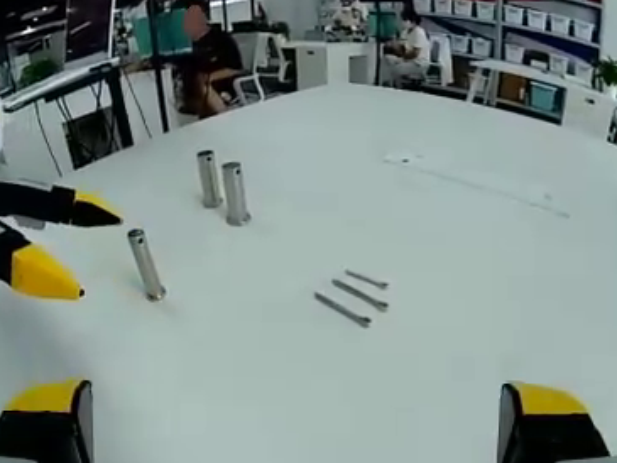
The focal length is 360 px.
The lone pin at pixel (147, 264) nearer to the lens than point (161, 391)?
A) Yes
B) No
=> B)
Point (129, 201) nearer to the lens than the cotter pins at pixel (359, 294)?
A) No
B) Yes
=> A)
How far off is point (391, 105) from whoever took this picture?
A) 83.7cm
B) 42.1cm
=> A)
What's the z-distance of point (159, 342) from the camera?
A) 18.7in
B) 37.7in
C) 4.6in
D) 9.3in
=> D)
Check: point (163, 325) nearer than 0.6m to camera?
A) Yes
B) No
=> A)
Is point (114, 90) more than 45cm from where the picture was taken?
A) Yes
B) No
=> A)
